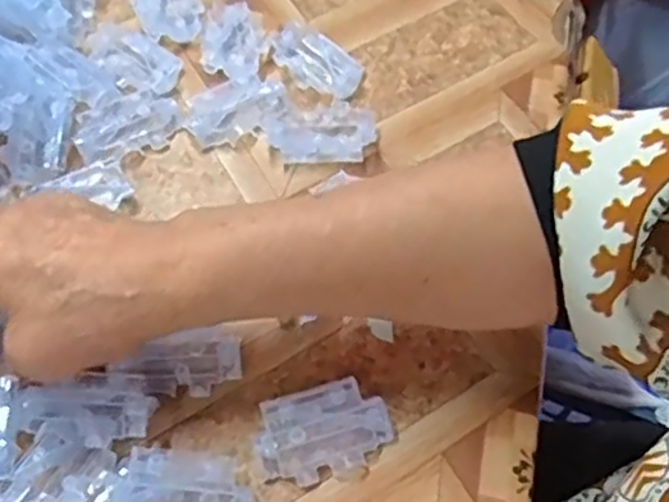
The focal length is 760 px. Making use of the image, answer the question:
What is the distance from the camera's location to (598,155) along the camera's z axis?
0.317 m

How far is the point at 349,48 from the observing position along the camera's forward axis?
0.552 m

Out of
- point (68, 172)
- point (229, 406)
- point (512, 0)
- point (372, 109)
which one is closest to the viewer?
point (229, 406)

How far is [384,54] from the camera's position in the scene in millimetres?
547

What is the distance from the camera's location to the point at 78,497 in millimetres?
332

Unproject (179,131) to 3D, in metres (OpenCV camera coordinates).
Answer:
(-0.100, -0.077, 0.491)

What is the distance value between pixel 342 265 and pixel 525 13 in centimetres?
33.0

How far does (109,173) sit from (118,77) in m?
0.088

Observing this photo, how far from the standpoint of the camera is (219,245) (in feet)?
1.086

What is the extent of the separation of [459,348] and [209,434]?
0.466ft

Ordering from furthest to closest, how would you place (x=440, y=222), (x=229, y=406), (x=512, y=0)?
(x=512, y=0)
(x=229, y=406)
(x=440, y=222)

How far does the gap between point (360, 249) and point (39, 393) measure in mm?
173

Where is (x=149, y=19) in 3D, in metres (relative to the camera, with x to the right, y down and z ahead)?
(-0.132, -0.163, 0.546)

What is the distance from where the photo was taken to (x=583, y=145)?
322 mm

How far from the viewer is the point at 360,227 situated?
0.334 meters

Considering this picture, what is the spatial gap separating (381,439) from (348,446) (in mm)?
18

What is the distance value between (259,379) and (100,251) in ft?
0.357

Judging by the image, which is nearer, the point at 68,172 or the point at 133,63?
the point at 68,172

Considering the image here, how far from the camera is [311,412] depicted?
14.73 inches

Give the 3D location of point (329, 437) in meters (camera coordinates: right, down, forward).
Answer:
(-0.003, 0.093, 0.372)

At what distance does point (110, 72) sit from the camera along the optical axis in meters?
0.512

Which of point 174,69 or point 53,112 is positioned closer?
point 53,112

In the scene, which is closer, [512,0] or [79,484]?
[79,484]
